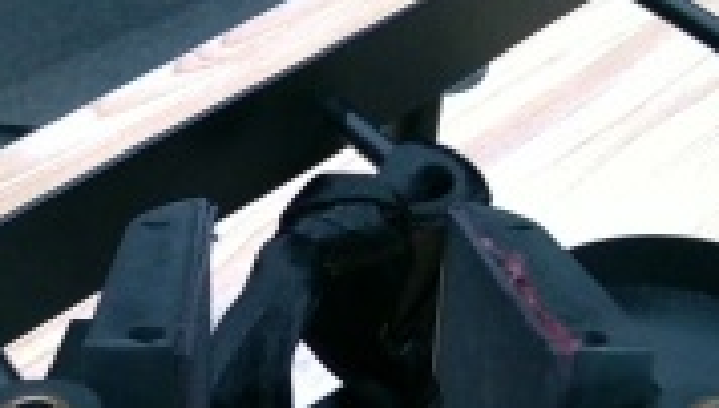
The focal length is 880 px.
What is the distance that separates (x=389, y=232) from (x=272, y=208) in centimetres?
26.7

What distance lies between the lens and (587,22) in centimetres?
44.9

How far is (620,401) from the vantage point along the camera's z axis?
7.6cm

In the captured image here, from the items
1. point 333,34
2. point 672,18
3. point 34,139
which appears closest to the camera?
point 672,18

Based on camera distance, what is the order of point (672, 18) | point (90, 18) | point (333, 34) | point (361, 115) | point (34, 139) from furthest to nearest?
point (90, 18), point (333, 34), point (34, 139), point (672, 18), point (361, 115)

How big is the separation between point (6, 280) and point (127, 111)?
30.5 cm

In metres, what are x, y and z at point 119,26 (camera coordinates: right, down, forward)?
(-0.405, -0.298, 1.438)

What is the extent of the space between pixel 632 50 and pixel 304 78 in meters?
0.335

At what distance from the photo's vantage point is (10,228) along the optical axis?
0.109m

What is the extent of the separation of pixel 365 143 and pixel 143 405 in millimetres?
72

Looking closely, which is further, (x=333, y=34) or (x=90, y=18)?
(x=90, y=18)

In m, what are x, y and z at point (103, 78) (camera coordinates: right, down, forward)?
(-0.408, -0.199, 1.356)

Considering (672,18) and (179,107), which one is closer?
(672,18)

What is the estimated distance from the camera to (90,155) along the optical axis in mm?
389

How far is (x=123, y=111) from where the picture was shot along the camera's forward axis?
0.407 m

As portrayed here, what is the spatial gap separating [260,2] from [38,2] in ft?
1.279

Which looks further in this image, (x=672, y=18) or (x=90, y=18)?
(x=90, y=18)

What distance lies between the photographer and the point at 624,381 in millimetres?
75

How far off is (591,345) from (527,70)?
1.193 feet

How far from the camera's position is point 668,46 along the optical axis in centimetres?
43.9

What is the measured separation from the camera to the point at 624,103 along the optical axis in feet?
1.356

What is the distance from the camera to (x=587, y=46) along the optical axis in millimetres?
439

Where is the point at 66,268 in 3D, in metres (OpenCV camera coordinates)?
(-0.036, 0.008, 0.104)
